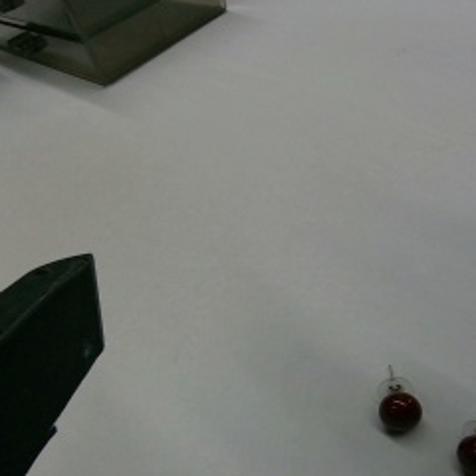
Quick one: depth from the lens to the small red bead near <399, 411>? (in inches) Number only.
4.7

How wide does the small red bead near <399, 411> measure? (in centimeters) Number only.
1.1

